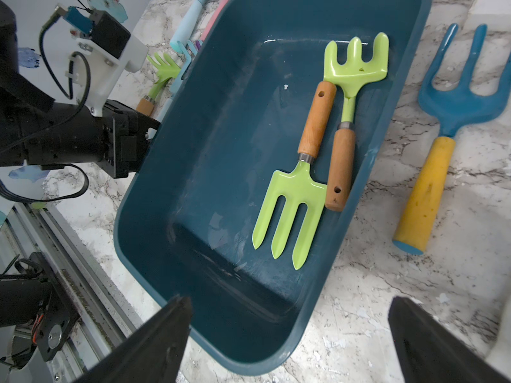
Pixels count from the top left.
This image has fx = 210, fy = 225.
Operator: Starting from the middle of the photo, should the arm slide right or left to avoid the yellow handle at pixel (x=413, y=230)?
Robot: left
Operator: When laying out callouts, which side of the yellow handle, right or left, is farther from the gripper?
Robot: right
